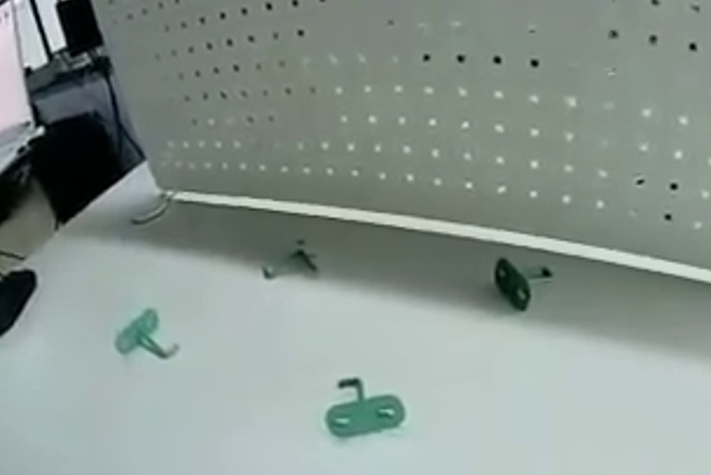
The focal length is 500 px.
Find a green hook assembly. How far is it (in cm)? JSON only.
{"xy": [368, 412], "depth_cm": 27.6}
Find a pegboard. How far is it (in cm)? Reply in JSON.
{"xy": [592, 1], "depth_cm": 24.0}
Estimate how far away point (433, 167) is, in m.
0.381
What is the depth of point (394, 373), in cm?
31.4
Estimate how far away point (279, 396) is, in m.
0.313
